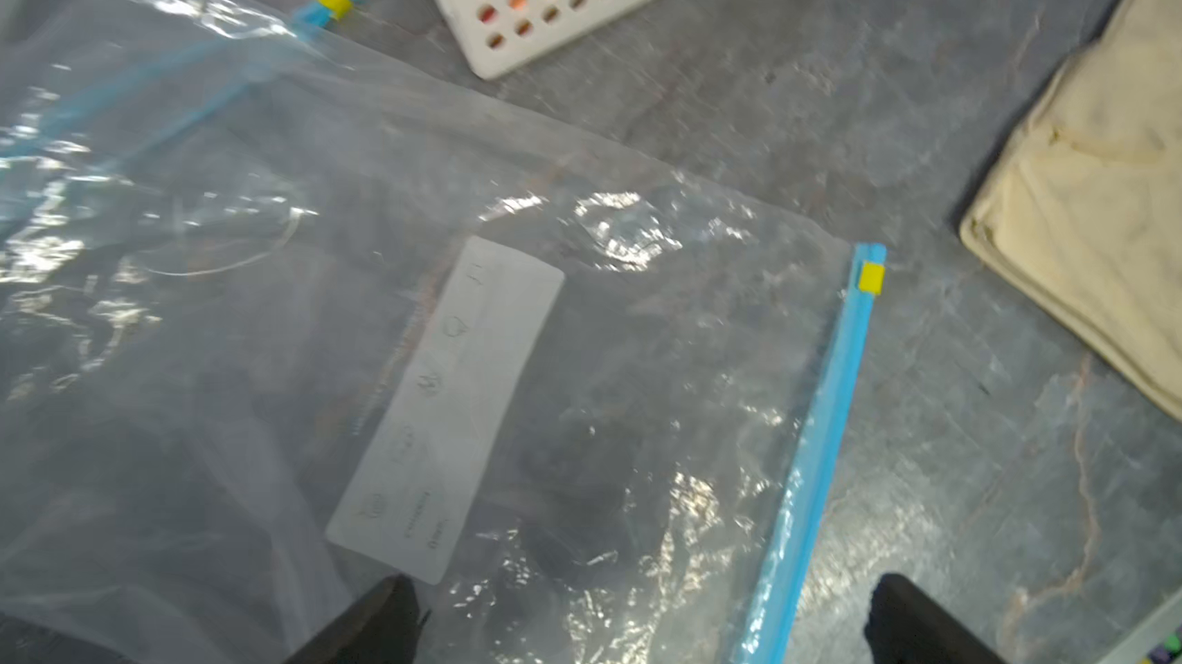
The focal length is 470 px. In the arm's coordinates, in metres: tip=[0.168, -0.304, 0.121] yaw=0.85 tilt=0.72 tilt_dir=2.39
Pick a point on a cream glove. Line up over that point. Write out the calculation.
Cream glove: at (1131, 213)
Going straight down, the gripper lands at: (623, 531)
Gap right in the picture ≈ 0.248 m
Gap up in the picture ≈ 0.138 m
Picture right, in the arm's axes = (cos(yaw), sin(yaw)) = (cos(0.85), sin(0.85)) = (0.660, 0.751)
Picture up, in the arm's axes = (-sin(yaw), cos(yaw)) = (-0.751, 0.660)
Move = gap right * picture right + gap up * picture up = 0.248 * (0.660, 0.751) + 0.138 * (-0.751, 0.660) = (0.060, 0.277) m
Goal = tip + move = (0.168, -0.304) + (0.060, 0.277) = (0.228, -0.027) m
Distance to move = sqrt(0.060^2 + 0.277^2) = 0.283 m
Lined up before moving (within 0.02 m)? 0.283 >= 0.02, so no
